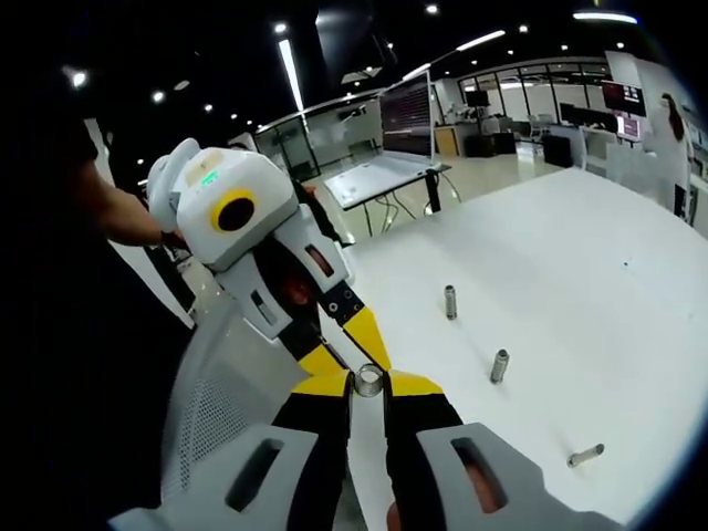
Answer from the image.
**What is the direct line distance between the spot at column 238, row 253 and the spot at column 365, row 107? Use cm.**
approximately 638.8 cm

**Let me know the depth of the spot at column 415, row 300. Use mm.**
approximately 388 mm

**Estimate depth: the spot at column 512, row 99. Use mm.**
approximately 3395 mm

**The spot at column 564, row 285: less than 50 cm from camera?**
yep

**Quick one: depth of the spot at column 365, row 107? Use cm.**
approximately 497.6 cm

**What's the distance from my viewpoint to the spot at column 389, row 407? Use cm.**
approximately 7.8 cm

